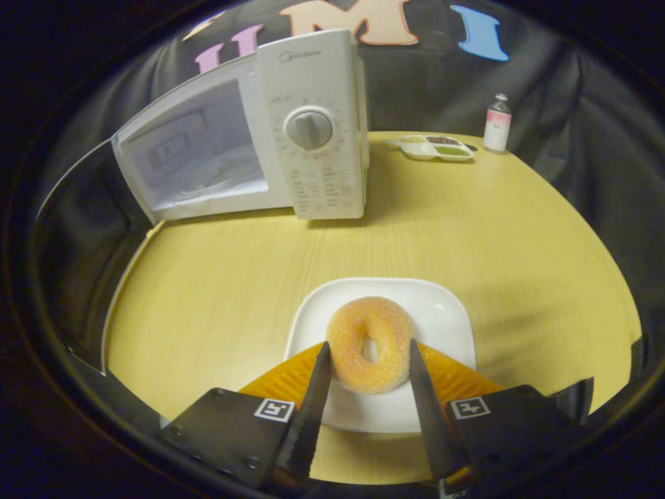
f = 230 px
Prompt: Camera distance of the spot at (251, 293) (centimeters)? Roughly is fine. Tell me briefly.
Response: 23 cm, roughly.

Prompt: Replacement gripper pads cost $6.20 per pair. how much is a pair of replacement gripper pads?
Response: $6.20

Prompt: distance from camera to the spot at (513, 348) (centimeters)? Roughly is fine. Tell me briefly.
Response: I'd estimate 13 cm.

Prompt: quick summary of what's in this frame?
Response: A gripper is around a ring doughnut on a white plate, on a wood-look table with a white microwave, a divided dish and a small bottle further back.

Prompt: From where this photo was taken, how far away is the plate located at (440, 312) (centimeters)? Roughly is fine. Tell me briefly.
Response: 17 cm from the camera.

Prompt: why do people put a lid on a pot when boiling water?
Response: It traps heat so the water boils faster.

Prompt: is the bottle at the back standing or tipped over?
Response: Standing upright

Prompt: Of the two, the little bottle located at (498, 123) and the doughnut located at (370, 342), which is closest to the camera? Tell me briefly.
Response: I'd say the doughnut.

